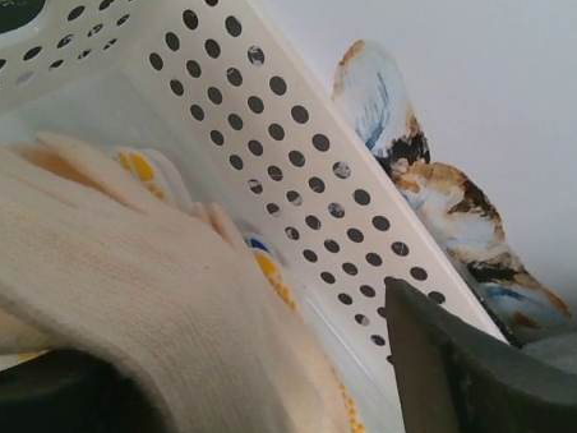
Input: Which of the spot at (x=508, y=247) and the spot at (x=340, y=267) is the camera farther from?
Output: spot at (x=508, y=247)
Input: Estimate the camera's range to the spot at (x=203, y=86). (Unit: inches) Just the number.
Output: 9
Input: Please report how much more distance separates the camera from the spot at (x=492, y=74) than from the spot at (x=147, y=289). (Unit: inches) Just the number.
Output: 9
Input: Compute the depth of the spot at (x=400, y=19) in camera coordinates. (Unit: inches) Just the number.
Output: 12
Input: depth of the spot at (x=225, y=74)
(Unit: inches) Just the number.
Output: 9
Input: Roughly how far is the spot at (x=340, y=267) from the spot at (x=492, y=74) in the actual scene? (Unit: inches) Just the number.
Output: 7
